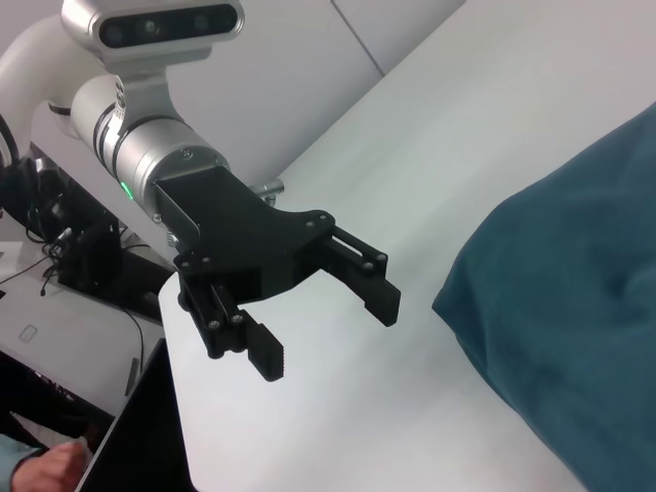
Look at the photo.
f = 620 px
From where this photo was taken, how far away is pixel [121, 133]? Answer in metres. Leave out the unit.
0.385

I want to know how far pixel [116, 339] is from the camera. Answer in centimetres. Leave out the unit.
186.8

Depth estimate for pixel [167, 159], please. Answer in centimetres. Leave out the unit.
35.8

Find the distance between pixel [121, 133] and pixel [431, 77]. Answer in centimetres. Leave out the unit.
43.8

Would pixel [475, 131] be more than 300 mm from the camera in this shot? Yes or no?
Yes

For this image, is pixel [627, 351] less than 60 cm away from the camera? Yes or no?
Yes

